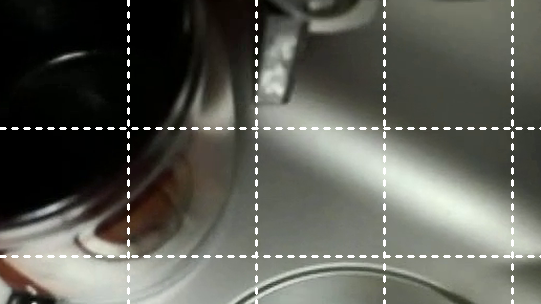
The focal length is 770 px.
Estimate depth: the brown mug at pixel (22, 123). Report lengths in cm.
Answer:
23.8 centimetres
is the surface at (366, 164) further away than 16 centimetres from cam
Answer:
Yes
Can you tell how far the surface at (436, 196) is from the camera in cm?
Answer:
25.5 centimetres
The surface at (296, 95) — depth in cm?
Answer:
26.5 centimetres
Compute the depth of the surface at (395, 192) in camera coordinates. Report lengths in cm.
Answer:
25.5 centimetres
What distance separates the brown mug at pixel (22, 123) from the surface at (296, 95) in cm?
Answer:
9.2 centimetres
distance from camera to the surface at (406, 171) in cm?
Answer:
25.7 centimetres
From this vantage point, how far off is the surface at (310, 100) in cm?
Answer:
26.5 centimetres
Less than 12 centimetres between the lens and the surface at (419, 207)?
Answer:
No
